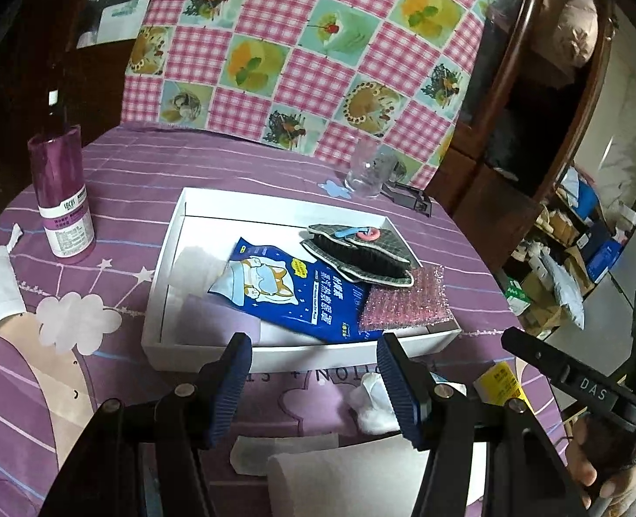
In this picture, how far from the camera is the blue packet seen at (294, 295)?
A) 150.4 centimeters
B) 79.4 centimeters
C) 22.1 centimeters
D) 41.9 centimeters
C)
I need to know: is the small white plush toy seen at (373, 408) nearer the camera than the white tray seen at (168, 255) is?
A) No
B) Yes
B)
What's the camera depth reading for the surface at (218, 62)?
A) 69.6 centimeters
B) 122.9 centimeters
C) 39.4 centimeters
C)
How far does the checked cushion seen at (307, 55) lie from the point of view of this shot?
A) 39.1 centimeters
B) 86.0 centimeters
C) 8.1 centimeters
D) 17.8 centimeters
A)
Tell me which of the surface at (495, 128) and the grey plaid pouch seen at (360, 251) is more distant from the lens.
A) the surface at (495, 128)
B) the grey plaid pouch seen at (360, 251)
A)
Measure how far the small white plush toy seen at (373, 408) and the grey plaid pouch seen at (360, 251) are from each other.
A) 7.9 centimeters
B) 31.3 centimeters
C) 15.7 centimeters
C)
